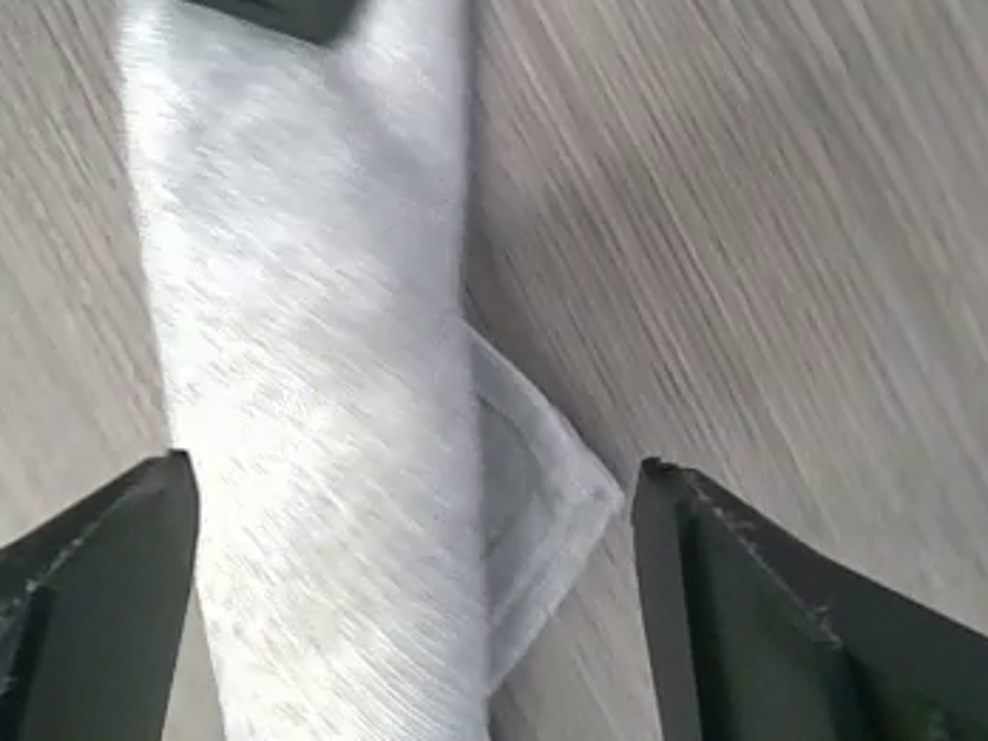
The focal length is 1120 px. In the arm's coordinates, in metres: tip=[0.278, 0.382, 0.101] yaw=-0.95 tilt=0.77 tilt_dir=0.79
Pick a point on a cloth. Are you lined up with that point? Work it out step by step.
Cloth: at (407, 509)
Where the gripper would land if lowered straight down: (486, 400)
Gap right in the picture ~ -0.014 m
Gap up in the picture ~ -0.020 m
Picture right, in the arm's axes = (cos(yaw), sin(yaw)) = (cos(-0.95), sin(-0.95)) = (0.582, -0.813)
Picture up, in the arm's axes = (-sin(yaw), cos(yaw)) = (0.813, 0.582)
Move = gap right * picture right + gap up * picture up = -0.014 * (0.582, -0.813) + (-0.020) * (0.813, 0.582) = (-0.024, 0.000) m
Goal = tip + move = (0.278, 0.382) + (-0.024, 0.000) = (0.254, 0.382) m
Length of the move = sqrt((-0.024)**2 + 0.000**2) = 0.024 m
Lined up (within 0.02 m)? 0.024 >= 0.02, so no
